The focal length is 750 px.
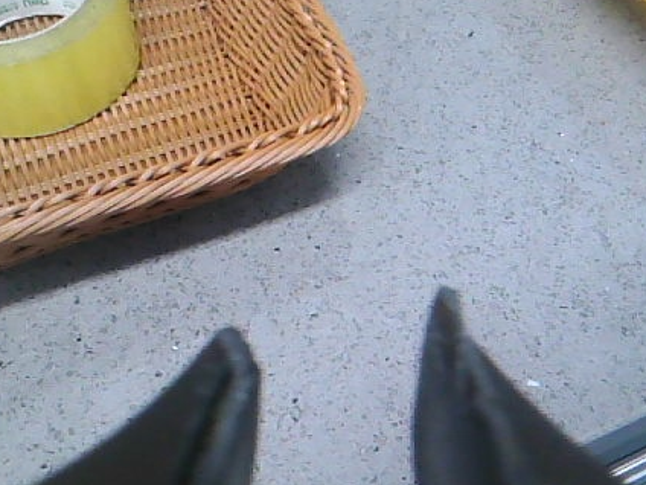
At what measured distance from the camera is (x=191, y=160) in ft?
1.023

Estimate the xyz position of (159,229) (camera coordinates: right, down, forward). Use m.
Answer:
(-0.081, -0.007, 0.372)

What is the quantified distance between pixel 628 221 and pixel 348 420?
0.586 ft

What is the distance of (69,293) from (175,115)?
107 millimetres

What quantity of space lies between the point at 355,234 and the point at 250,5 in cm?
14.1

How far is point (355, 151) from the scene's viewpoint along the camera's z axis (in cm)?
40.2

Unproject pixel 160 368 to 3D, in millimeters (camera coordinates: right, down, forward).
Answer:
(-71, 55, 333)

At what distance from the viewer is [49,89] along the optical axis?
1.196 ft

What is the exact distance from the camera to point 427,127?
0.413 metres

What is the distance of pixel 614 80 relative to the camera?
1.423 ft

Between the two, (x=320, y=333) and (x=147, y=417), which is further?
(x=320, y=333)

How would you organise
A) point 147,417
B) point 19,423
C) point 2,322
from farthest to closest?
point 2,322, point 19,423, point 147,417

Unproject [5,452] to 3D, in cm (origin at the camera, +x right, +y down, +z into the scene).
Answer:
(-12.8, 8.4, 31.3)

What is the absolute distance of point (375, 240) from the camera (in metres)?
0.371

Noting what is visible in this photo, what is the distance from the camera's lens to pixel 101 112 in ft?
1.297

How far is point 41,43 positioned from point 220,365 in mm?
300

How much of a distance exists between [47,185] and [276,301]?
0.415ft

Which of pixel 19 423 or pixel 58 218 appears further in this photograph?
pixel 19 423

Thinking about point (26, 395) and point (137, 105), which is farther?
point (137, 105)

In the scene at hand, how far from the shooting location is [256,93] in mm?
403

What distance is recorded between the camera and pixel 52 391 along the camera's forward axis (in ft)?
1.072

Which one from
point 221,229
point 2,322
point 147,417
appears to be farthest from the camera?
point 221,229

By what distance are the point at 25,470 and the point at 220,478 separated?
25.6cm
